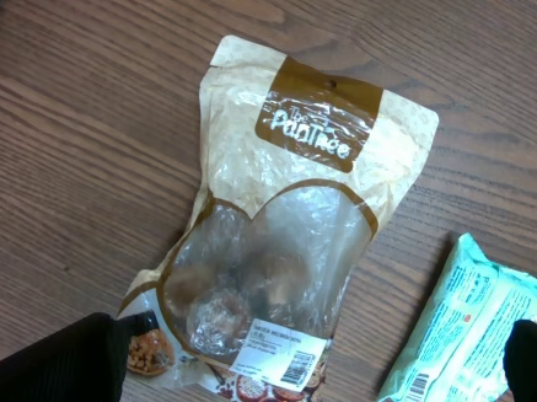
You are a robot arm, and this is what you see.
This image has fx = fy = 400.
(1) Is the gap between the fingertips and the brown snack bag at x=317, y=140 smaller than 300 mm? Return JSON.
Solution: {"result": true}
